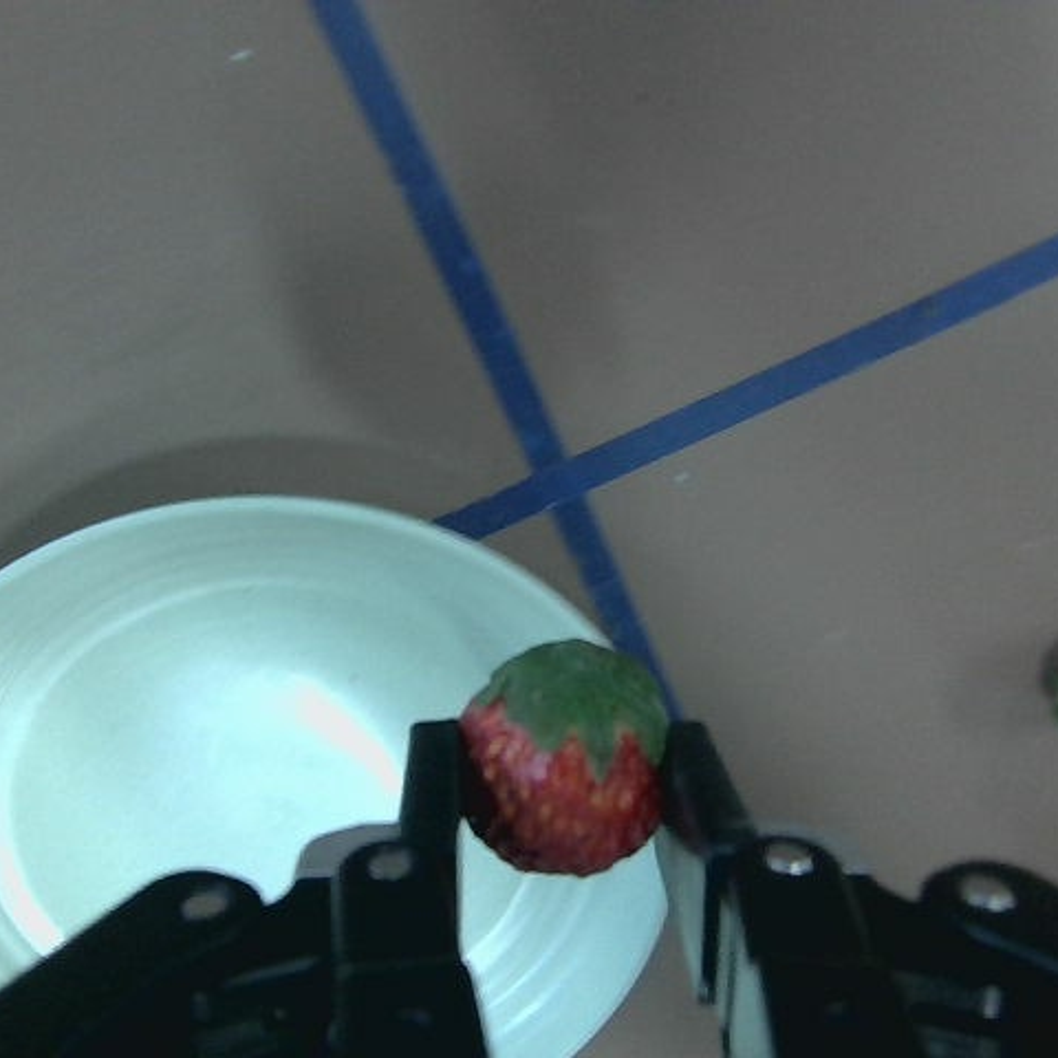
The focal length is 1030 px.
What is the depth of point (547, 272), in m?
0.234
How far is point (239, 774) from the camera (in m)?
0.259
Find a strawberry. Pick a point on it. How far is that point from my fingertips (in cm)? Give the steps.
Where the fingertips would meet: pixel (563, 776), depth: about 15.9 cm
Strawberry: pixel (567, 726), depth: about 14.0 cm
Ahead = object depth - fingertip depth = 14.0 - 15.9 = -1.9 cm
Right of the fingertips: about -0.1 cm
Down from the fingertips: about -1.1 cm
Straight-line distance = sqrt(ahead^2 + right^2 + down^2) = sqrt((-1.9)^2 + (-0.1)^2 + (-1.1)^2) = 2.2 cm
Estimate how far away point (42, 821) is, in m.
0.255
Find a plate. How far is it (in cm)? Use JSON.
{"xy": [190, 684], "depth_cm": 24.9}
